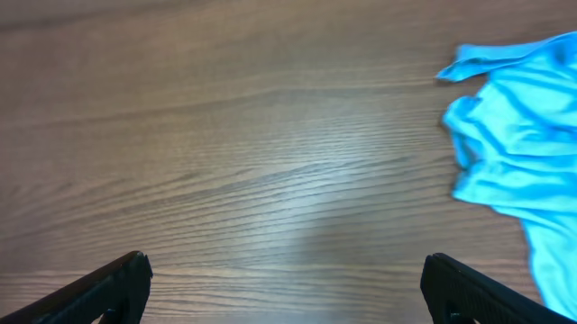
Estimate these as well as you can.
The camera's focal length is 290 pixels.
Would the gripper have to move left or right to meet the pale blue cloth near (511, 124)?
=> Right, as far as I can tell.
Tell me how much farther the gripper must advance to line up with the pale blue cloth. Answer in centimeters.
=> Still 24.2 cm.
